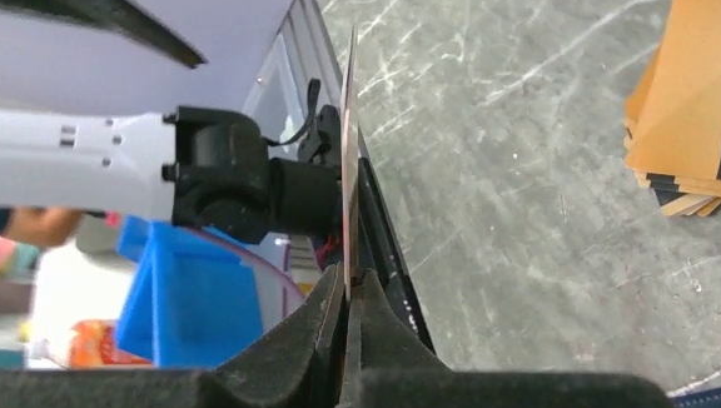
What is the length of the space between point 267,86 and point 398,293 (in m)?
0.38

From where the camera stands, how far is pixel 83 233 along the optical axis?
268.2 cm

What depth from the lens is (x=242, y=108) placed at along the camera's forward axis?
2.458 feet

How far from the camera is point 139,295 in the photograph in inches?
24.29

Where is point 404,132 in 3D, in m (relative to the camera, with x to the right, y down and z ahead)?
(0.034, -0.055, 0.417)

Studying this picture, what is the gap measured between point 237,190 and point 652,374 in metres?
0.28

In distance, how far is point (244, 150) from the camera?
1.304 feet

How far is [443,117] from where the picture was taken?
381 millimetres

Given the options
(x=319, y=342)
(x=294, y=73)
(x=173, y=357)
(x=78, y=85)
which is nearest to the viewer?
(x=319, y=342)

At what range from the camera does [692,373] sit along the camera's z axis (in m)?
0.22

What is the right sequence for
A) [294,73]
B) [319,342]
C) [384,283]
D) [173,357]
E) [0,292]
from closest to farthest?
1. [319,342]
2. [384,283]
3. [173,357]
4. [294,73]
5. [0,292]

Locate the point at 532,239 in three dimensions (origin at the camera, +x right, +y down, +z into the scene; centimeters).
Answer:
(9.5, 2.0, 29.7)

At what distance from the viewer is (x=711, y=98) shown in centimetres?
21.4

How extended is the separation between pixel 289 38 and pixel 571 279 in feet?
1.58

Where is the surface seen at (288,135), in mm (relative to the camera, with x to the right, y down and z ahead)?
(-78, -74, 591)

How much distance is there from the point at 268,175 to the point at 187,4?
31.5 cm

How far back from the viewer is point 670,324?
8.92 inches

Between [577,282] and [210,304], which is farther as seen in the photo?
[210,304]

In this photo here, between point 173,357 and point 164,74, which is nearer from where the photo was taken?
point 173,357

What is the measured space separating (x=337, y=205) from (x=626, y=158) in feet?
0.80

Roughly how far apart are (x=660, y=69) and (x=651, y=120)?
0.90 inches

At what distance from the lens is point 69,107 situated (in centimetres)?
68.6

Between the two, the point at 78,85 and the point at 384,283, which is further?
the point at 78,85
